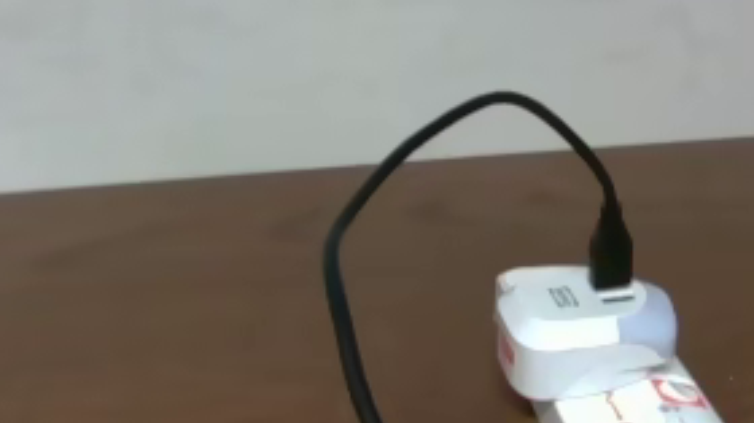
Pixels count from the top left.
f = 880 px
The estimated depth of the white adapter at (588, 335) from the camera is 0.344 meters.
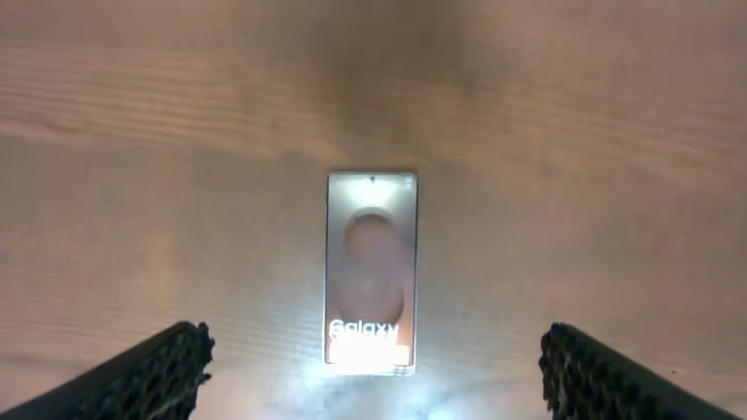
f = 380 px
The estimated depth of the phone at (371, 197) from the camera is 0.320 meters.
